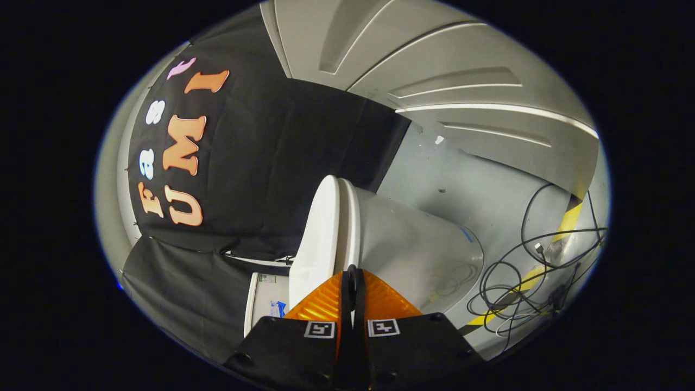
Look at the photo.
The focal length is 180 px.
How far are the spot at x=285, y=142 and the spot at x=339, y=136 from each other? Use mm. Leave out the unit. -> 284
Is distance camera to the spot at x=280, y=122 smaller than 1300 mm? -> Yes
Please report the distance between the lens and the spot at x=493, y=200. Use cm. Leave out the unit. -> 31.0
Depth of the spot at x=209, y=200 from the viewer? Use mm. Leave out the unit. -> 830
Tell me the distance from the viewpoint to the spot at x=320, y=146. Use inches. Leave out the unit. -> 34.1
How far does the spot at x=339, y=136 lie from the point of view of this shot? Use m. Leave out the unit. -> 0.859
